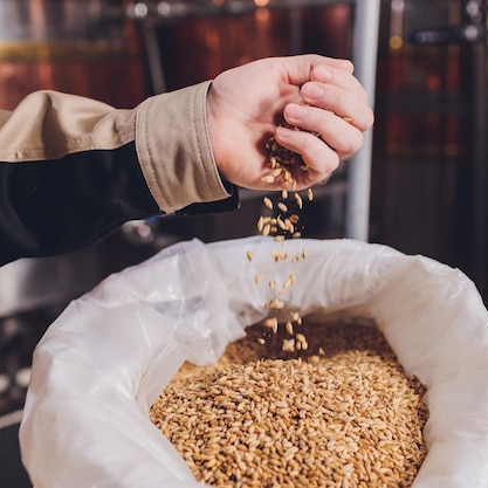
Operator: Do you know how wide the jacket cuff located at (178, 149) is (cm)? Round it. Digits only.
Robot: 6
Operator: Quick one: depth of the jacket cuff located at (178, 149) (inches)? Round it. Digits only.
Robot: 31
